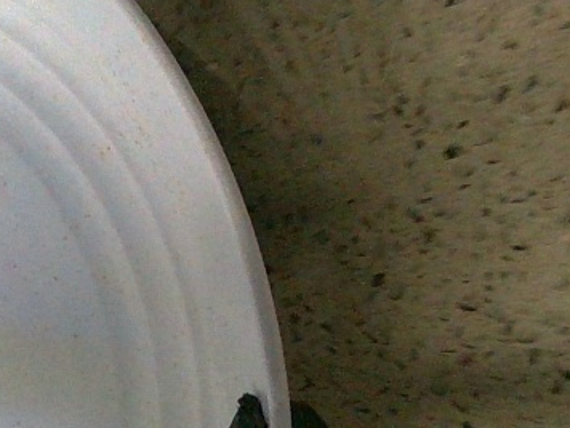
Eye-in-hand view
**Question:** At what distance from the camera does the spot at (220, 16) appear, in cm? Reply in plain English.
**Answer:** In camera coordinates, the spot at (220, 16) has a depth of 12.5 cm.

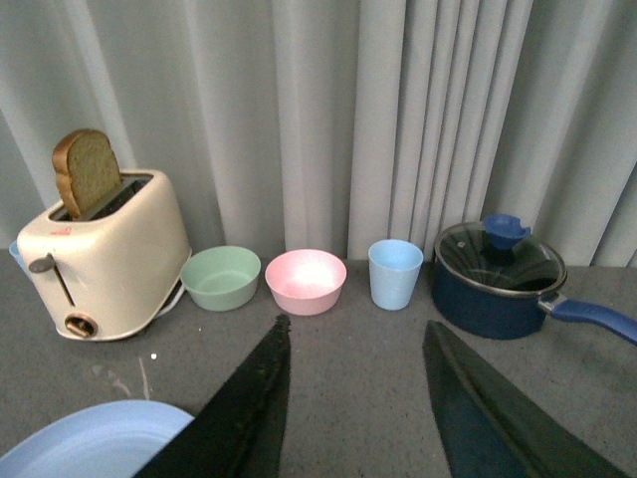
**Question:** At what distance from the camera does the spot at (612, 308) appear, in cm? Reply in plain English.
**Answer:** In camera coordinates, the spot at (612, 308) has a depth of 58.1 cm.

